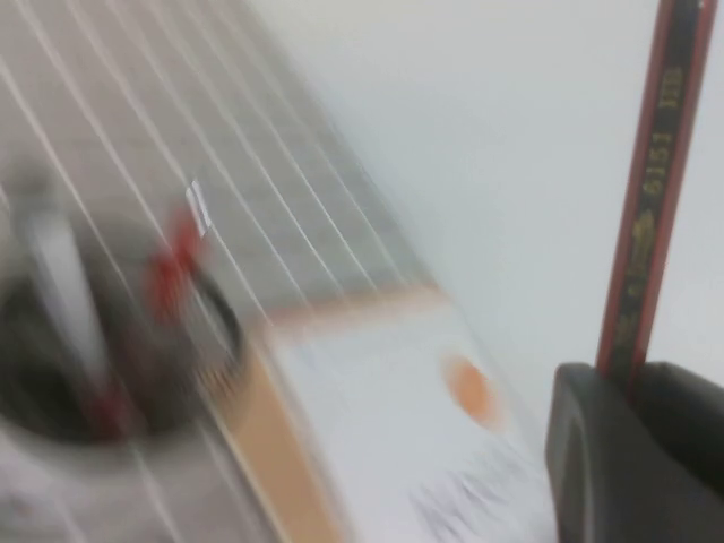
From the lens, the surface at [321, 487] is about 32.2cm away.
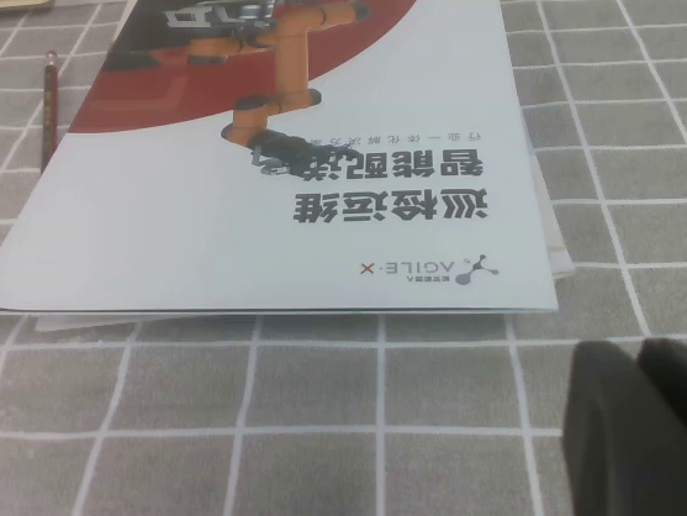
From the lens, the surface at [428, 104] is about 34.4cm away.
